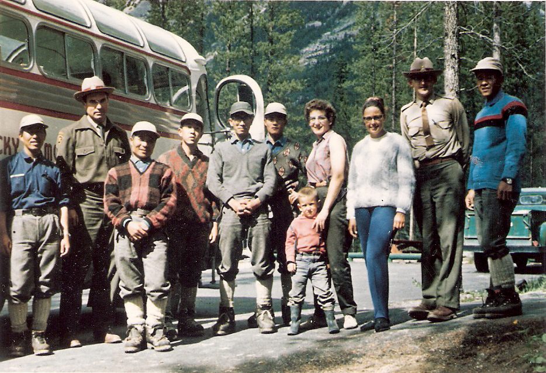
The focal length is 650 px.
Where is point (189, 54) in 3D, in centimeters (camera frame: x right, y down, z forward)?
(-126, -200, 980)

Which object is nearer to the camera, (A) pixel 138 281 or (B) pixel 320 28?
(A) pixel 138 281

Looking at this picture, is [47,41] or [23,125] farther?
[47,41]

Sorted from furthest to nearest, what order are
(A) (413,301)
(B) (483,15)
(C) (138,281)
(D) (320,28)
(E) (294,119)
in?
(D) (320,28), (E) (294,119), (B) (483,15), (A) (413,301), (C) (138,281)

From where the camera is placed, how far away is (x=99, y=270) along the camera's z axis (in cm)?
581

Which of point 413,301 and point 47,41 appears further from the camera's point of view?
point 413,301

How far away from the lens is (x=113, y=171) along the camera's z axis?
544 cm

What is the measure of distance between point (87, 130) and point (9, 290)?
150 cm

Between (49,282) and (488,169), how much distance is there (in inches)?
146

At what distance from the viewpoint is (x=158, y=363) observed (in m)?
4.95

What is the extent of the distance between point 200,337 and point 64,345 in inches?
46.9

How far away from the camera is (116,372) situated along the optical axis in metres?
4.85

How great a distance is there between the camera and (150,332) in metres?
5.34

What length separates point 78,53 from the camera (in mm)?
6840

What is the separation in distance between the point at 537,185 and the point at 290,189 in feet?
13.6

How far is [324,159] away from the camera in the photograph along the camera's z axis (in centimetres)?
572

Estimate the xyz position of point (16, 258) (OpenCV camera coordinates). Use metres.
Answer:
(-2.06, 0.58, 5.20)

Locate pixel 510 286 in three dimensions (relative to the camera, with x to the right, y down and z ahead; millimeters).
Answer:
(1910, 801, 5191)

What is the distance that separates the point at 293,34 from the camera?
626 inches

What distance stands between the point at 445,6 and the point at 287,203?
180 inches

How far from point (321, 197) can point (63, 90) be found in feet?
9.45

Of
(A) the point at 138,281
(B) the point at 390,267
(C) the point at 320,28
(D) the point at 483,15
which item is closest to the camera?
(A) the point at 138,281

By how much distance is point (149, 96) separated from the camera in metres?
8.45
